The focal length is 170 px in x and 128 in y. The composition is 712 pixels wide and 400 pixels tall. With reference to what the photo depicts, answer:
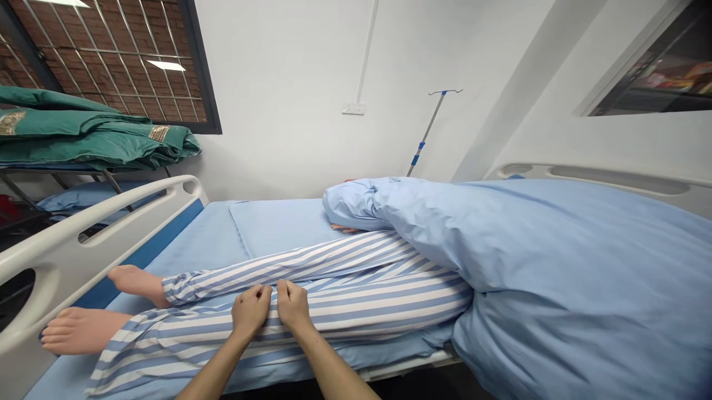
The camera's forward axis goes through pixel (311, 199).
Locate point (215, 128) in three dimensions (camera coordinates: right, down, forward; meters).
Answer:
(-0.702, -0.687, 1.257)

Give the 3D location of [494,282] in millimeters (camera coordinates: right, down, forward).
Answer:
(324, 194, 305)

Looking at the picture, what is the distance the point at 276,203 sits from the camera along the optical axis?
1.036 metres

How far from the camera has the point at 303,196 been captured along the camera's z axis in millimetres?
1589

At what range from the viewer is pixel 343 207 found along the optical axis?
70.6 cm

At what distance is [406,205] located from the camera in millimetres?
499

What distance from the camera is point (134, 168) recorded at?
101.1cm

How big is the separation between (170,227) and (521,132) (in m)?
2.152

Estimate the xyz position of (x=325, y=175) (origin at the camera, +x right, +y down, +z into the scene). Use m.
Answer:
(0.116, -0.261, 1.411)

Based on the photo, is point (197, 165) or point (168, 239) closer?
point (168, 239)

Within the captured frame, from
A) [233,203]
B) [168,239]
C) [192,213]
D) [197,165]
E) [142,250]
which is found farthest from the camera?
[197,165]

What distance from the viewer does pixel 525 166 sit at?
115.9cm

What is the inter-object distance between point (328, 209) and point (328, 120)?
38.43 inches

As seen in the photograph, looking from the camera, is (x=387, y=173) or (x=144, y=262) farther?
(x=387, y=173)

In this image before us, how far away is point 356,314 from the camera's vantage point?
1.177ft

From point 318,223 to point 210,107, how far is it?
1.268 meters

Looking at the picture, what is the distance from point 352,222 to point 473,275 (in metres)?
0.425

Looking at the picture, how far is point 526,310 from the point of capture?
271 millimetres

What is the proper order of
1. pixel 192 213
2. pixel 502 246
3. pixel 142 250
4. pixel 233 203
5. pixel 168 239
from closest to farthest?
1. pixel 502 246
2. pixel 142 250
3. pixel 168 239
4. pixel 192 213
5. pixel 233 203

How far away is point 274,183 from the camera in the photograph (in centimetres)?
148.1

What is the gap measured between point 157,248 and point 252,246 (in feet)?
1.064

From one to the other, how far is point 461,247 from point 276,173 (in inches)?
51.55

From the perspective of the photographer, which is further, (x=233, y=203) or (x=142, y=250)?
(x=233, y=203)
